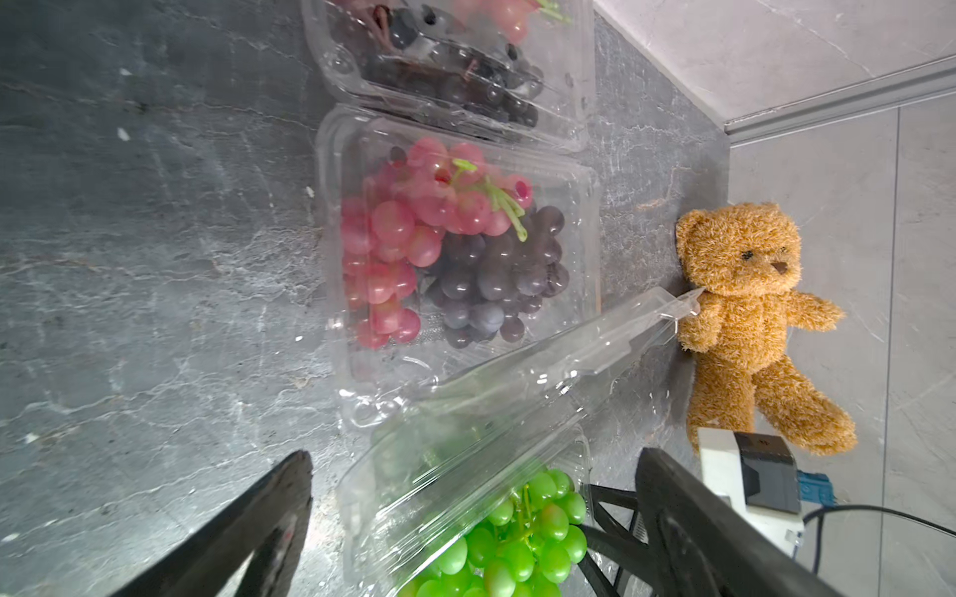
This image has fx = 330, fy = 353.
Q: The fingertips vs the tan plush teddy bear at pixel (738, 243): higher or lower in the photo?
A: lower
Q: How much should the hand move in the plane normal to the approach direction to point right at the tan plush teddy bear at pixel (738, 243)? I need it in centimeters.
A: right: 31.0 cm and down: 4.9 cm
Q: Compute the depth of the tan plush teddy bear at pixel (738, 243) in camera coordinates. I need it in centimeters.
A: 39.6 cm
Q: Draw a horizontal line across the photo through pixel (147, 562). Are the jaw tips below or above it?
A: above
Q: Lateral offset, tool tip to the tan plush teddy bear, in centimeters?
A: right: 31.0 cm
